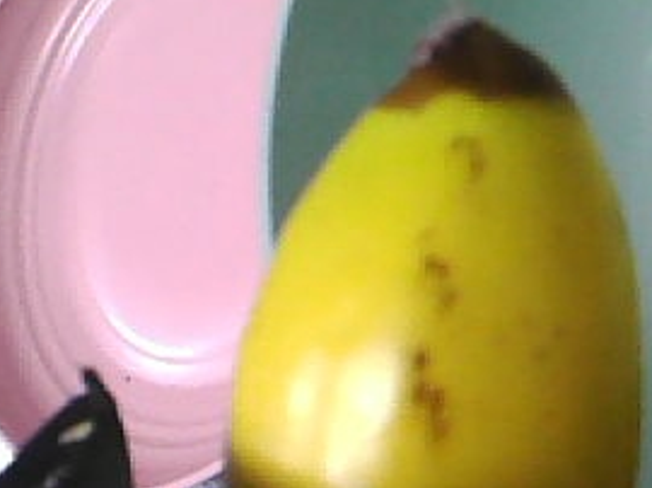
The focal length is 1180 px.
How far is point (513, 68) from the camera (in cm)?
10.5
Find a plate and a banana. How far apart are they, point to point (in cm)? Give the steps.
Plate: at (105, 208), depth ≈ 39.2 cm
Banana: at (438, 419), depth ≈ 9.2 cm
Offset across the image ≈ 10.0 cm
Depth offset = 39.2 − 9.2 = 30.0 cm
Distance = √(offset across the image² + depth offset²) = √(10.0² + 30.0²) = 31.6 cm
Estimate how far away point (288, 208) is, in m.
0.220
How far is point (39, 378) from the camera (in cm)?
38.3
